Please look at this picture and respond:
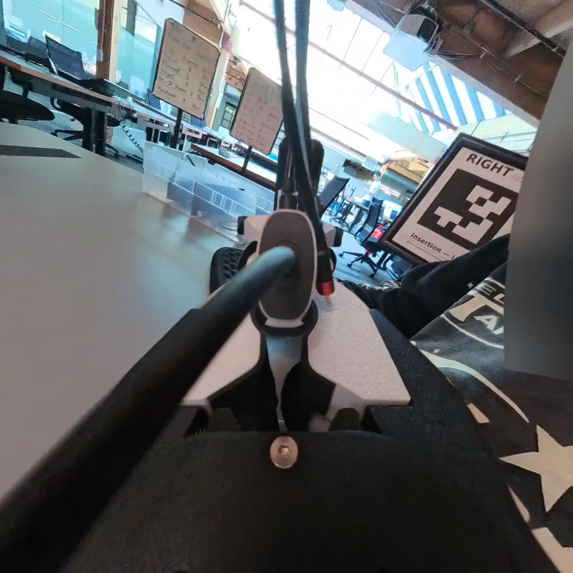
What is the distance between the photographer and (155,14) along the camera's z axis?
4.710m

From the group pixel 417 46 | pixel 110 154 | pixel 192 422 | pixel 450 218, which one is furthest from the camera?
pixel 110 154

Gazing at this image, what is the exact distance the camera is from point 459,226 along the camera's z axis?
55.1cm

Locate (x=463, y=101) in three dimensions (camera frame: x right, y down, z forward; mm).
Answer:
(3436, -3592, 4671)

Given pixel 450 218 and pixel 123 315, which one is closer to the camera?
pixel 123 315

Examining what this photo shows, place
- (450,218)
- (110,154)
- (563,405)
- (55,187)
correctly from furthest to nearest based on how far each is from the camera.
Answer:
(110,154)
(450,218)
(55,187)
(563,405)

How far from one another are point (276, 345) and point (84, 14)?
6.800 m

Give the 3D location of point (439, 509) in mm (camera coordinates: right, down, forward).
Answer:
(27, 39, 42)

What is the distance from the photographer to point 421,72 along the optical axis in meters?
4.512

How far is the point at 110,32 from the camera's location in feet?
10.531

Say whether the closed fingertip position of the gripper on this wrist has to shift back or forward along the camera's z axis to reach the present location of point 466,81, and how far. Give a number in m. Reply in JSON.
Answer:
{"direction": "forward", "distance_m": 3.306}

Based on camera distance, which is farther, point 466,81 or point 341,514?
point 466,81

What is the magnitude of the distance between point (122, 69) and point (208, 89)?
476.7 centimetres

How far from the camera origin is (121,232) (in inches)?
13.84

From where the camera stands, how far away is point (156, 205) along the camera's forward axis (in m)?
0.498

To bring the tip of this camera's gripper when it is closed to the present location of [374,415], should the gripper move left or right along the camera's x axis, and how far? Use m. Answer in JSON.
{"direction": "right", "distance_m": 0.023}

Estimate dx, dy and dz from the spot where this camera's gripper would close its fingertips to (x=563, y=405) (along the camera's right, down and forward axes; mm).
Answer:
(196, 94, 26)

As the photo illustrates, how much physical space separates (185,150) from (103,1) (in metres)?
1.893

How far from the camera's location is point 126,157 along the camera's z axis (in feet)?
11.991

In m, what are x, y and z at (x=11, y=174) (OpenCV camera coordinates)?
(-0.417, -0.170, 0.365)

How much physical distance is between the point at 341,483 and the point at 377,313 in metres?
0.060

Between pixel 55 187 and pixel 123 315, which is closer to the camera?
pixel 123 315

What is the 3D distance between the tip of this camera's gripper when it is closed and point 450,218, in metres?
0.582

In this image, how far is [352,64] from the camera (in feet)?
15.862

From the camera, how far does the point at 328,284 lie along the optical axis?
94mm

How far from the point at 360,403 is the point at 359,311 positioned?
3.8 centimetres

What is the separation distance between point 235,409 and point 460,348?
27.1 cm
